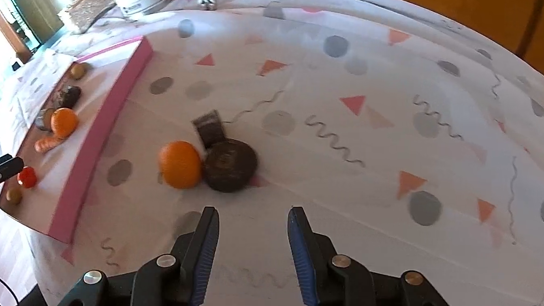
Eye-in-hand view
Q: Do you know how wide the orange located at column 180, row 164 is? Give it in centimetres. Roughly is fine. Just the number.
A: 4
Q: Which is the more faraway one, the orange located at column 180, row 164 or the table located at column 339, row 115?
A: table
